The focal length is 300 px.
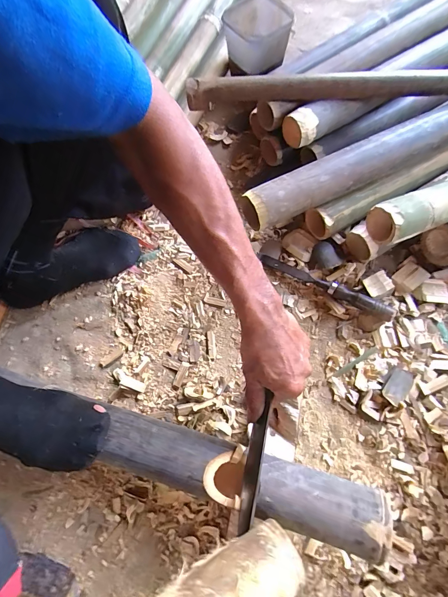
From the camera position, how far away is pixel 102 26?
8.14 inches

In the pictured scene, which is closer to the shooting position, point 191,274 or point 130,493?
point 130,493

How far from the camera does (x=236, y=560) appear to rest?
0.923ft

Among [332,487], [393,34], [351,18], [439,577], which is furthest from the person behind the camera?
[351,18]

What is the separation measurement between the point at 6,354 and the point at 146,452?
33.4 cm

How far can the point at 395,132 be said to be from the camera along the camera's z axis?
1.551ft

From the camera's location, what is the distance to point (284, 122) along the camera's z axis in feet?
1.701

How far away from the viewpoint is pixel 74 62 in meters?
0.195

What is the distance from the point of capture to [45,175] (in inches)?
16.16

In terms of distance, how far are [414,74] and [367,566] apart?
0.748 meters

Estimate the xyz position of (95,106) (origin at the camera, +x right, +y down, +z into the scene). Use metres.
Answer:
(-0.095, -0.142, 0.219)

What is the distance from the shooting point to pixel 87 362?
50.8 centimetres

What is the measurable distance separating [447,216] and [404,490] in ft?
1.311

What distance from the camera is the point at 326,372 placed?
0.488 meters

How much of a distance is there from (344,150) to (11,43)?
0.443 m

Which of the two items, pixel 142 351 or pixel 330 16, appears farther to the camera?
pixel 330 16

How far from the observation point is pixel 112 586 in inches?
16.31

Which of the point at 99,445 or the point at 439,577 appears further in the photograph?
the point at 439,577

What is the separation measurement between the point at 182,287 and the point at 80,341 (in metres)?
0.202

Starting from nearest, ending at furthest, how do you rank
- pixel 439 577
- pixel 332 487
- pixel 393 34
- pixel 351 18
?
pixel 332 487 → pixel 439 577 → pixel 393 34 → pixel 351 18

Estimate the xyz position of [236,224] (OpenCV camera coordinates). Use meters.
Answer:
(0.013, -0.076, 0.307)

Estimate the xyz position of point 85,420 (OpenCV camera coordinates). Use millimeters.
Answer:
(-174, 153, 374)

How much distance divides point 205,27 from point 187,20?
0.041 meters
